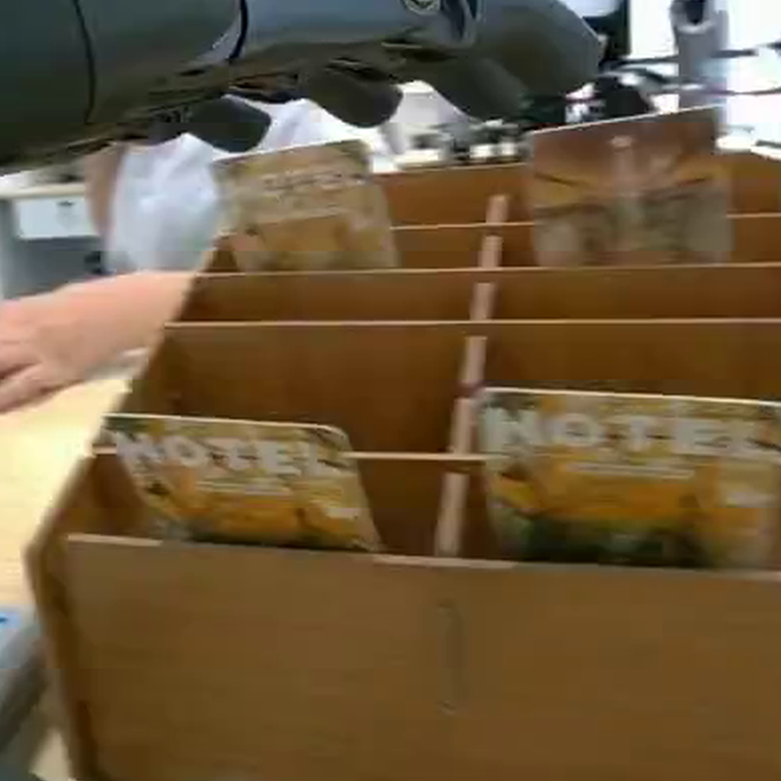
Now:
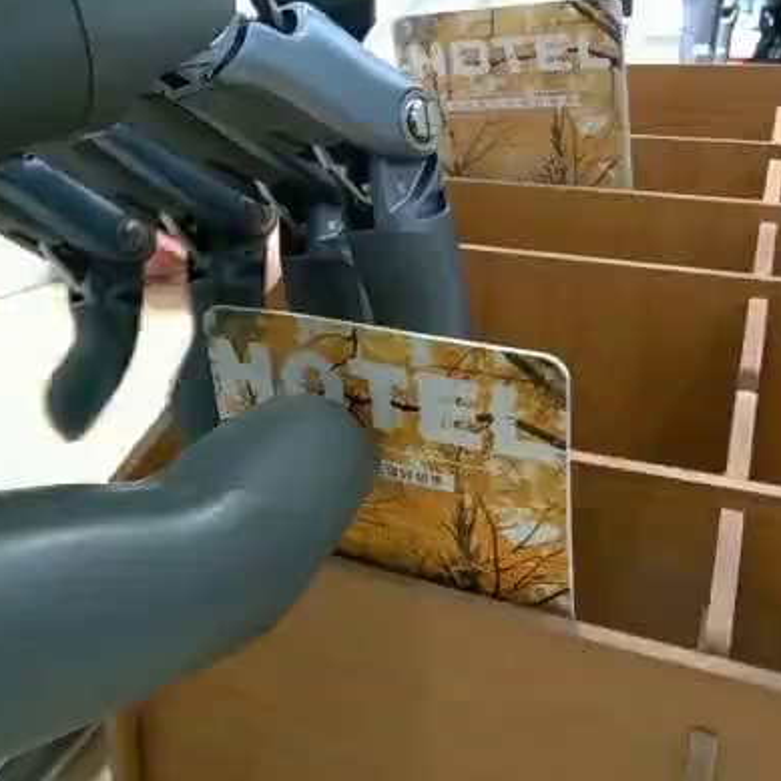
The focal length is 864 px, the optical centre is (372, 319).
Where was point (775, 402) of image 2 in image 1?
hidden
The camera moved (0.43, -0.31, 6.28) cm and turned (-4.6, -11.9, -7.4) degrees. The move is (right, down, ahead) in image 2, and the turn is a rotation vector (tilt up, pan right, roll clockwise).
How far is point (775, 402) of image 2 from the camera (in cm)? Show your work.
Same point in image 1: hidden, so can't triangulate
Depth: about 16.2 cm
